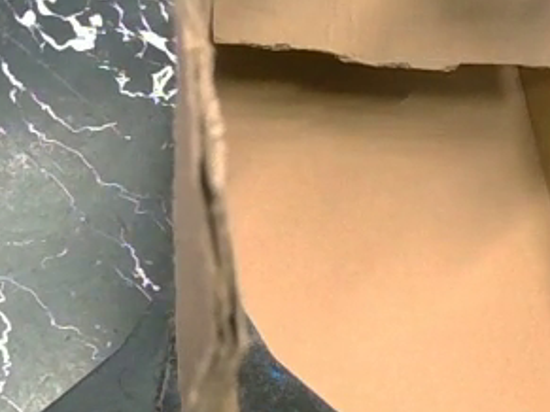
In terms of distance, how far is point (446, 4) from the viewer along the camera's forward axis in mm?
393

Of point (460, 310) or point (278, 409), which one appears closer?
point (278, 409)

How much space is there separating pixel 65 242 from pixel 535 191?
0.232 m

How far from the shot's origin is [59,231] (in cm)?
36.2

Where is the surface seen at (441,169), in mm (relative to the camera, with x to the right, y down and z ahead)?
(81, -18, 412)

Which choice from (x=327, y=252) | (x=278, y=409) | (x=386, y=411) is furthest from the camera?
(x=327, y=252)

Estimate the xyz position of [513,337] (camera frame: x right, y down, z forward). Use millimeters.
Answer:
(108, 60, 382)

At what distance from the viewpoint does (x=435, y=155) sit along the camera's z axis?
1.357 feet

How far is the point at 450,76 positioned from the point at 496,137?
40 millimetres

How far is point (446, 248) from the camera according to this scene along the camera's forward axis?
1.293ft

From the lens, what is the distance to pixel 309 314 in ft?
1.201

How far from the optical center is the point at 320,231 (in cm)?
38.3

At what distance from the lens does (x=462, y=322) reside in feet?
1.247

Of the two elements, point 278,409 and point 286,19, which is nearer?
point 278,409

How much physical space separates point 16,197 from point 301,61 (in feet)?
0.516

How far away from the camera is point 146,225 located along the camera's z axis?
0.372 meters

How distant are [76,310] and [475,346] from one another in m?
0.179

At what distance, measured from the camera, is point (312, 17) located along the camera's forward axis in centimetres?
37.6

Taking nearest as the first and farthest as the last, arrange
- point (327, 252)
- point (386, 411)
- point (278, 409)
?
point (278, 409)
point (386, 411)
point (327, 252)

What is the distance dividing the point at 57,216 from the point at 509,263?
0.700ft

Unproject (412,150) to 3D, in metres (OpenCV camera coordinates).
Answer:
(0.068, -0.028, 0.412)

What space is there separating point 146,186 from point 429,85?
15.7 cm
